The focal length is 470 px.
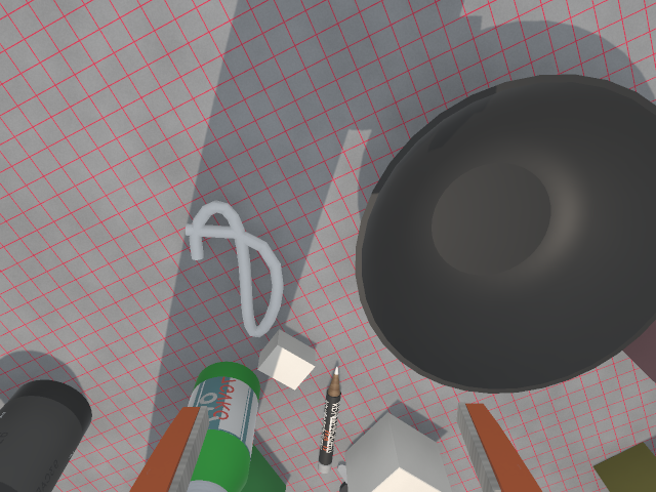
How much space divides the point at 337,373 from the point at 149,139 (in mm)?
178

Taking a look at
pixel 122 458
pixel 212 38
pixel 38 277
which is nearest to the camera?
pixel 212 38

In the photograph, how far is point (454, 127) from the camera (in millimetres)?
221

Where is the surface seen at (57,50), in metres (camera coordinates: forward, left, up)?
(0.226, 0.130, 0.094)

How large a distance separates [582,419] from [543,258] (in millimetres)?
140

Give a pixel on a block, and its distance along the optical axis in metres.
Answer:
[286,360], 0.281 metres

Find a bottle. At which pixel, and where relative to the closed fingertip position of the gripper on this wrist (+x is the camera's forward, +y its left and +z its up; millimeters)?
(227, 427), offset (121, 55, -51)

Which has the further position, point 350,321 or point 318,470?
point 318,470

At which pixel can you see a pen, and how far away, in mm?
(329, 424), 312 mm

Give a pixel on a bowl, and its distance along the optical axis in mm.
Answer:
(516, 236), 268 mm

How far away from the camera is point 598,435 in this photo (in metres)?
0.337

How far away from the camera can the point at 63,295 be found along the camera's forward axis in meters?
0.278

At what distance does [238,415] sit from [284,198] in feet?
0.409

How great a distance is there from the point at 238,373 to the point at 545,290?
19.2 cm

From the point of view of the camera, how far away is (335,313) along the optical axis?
289 mm

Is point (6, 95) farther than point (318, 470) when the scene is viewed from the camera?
No

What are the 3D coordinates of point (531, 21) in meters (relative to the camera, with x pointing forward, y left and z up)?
(0.228, -0.099, 0.109)

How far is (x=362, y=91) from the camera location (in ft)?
0.781

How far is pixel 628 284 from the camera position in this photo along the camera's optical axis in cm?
24.8

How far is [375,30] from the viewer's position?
227 millimetres

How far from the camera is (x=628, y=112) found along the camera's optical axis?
204 millimetres
